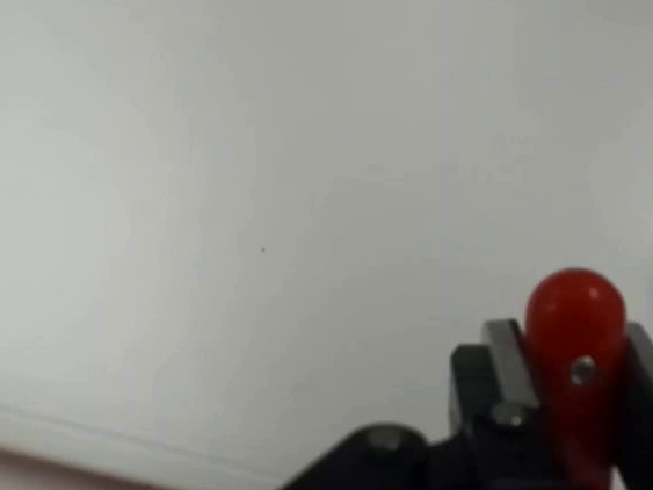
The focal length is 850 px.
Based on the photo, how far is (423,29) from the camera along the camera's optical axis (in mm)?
320

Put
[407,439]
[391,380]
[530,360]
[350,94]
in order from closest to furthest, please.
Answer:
[407,439]
[530,360]
[391,380]
[350,94]

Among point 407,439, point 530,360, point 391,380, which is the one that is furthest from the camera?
point 391,380

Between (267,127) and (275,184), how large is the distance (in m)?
0.02

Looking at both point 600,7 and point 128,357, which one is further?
point 600,7

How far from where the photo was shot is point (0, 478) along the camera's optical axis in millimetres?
287

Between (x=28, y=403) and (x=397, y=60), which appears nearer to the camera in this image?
(x=28, y=403)

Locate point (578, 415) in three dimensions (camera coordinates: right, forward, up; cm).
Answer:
(4.6, 15.2, -3.1)

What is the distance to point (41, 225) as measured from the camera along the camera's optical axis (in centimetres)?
31.1

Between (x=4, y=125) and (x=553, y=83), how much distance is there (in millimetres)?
200

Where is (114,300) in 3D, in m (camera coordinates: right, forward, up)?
(-0.073, 0.303, -0.019)

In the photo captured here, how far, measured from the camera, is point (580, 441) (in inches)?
6.01

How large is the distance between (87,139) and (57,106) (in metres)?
0.02

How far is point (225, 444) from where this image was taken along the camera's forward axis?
0.29 m

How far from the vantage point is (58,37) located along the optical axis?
32.8cm

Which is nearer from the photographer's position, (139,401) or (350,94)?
(139,401)

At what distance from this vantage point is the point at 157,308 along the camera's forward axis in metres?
0.30

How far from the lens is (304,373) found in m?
0.29

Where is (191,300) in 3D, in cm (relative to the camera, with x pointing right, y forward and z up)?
(-4.6, 30.1, -1.9)

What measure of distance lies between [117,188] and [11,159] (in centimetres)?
4.0

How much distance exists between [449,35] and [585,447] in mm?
203

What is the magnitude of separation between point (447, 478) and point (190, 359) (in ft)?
0.62

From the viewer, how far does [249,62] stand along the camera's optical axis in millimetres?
321
